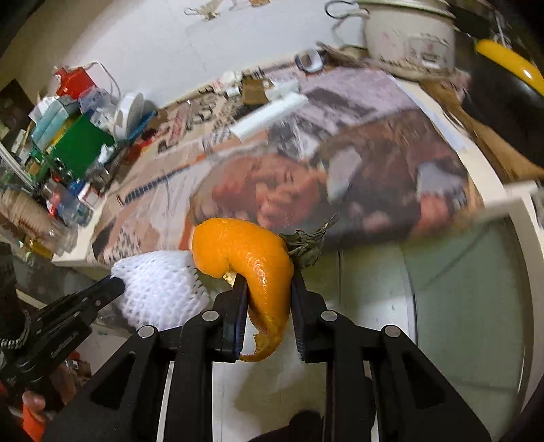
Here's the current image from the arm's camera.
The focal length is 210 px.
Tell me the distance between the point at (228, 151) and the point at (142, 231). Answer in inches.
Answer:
8.1 in
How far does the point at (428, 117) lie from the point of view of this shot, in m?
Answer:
0.236 m
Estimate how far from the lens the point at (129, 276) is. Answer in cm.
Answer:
17.1 cm
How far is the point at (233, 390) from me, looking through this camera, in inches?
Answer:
29.7 in
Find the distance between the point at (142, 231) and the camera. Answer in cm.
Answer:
32.0 cm
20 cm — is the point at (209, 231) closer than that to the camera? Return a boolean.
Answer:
True
